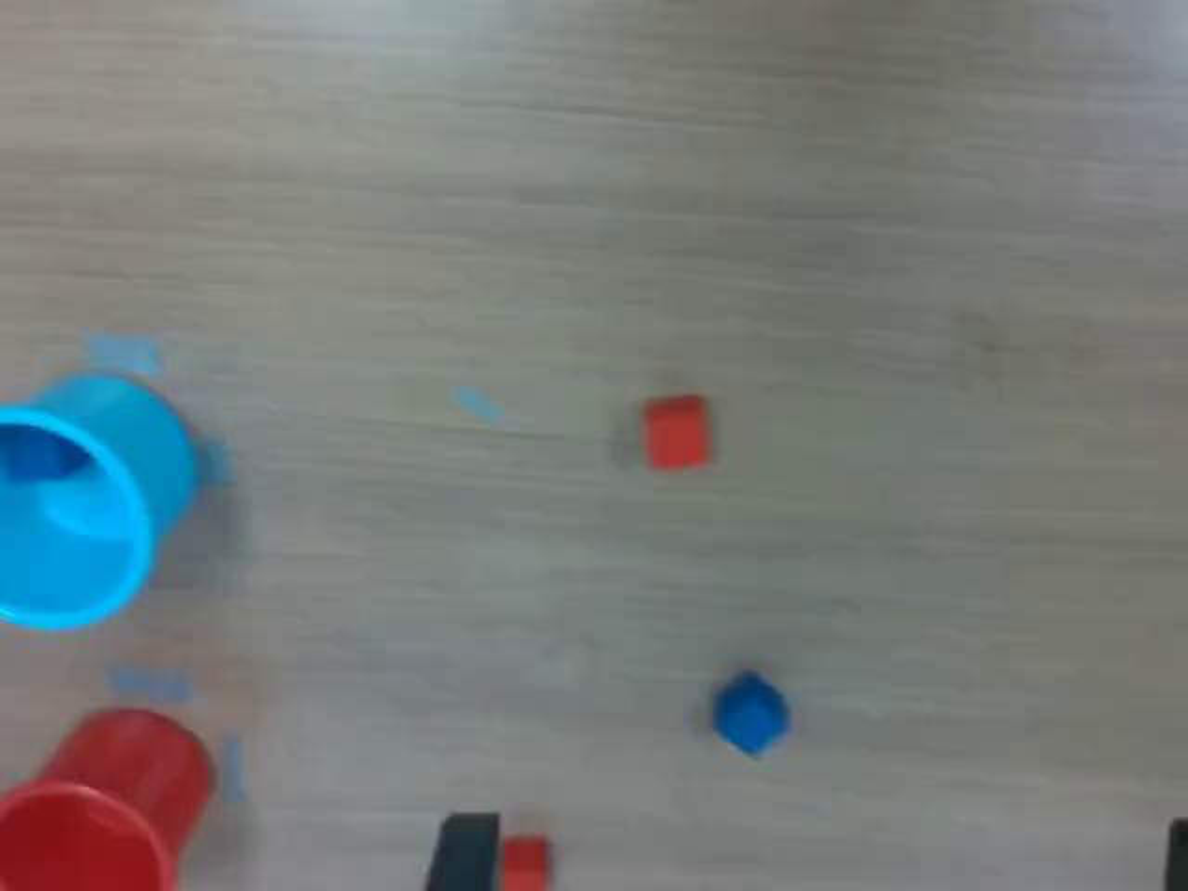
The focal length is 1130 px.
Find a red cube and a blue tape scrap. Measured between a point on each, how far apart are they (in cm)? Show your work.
Red cube: at (674, 418), depth ≈ 48.5 cm
Blue tape scrap: at (114, 353), depth ≈ 51.1 cm
Gap in the image plane ≈ 25.1 cm
Depth gap = 51.1 − 48.5 = 2.6 cm
Total distance = √(gap in the image plane² + depth gap²) = √(25.1² + 2.6²) = 25.2 cm
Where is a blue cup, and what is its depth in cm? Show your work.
Pixel: (97, 453)
Edge pixels: (98, 375), (98, 620)
Size in pixels = 620 − 375 = 245 px
Actual size ≈ 10.7 cm
Distance = focal length × actual size ÷ size in pixels = 1130 × 10.7 ÷ 245 = 49.4 cm
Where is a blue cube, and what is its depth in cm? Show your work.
Pixel: (752, 715)
Edge pixels: (726, 685), (774, 742)
Size in pixels = √((774 − 726)² + (742 − 685)²) = 75 px
Actual size ≈ 3.5 cm
Distance = focal length × actual size ÷ size in pixels = 1130 × 3.5 ÷ 75 = 52.7 cm
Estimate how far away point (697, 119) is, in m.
0.46
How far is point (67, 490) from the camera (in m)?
0.53
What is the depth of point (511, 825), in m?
0.61
